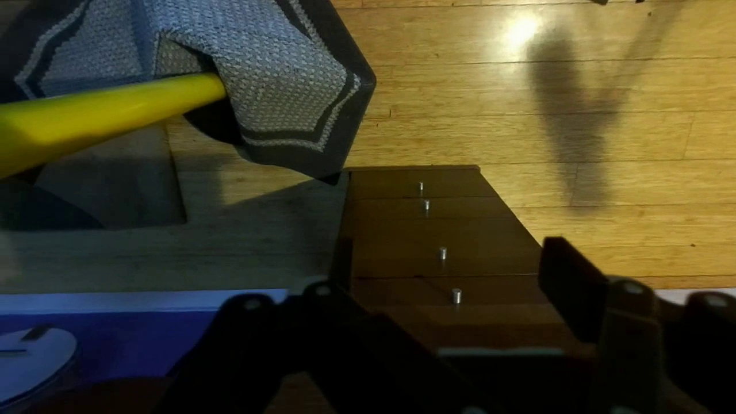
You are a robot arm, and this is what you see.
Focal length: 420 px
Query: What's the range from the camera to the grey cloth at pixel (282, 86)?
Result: Estimated at 39.6 inches.
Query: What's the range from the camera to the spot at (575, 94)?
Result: Estimated at 45.2 inches.
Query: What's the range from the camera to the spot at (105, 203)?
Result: Estimated at 50.1 inches.
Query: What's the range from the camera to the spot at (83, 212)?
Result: Estimated at 50.7 inches.
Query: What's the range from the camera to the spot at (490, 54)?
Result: Estimated at 44.0 inches.
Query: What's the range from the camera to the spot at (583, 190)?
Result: Estimated at 49.1 inches.
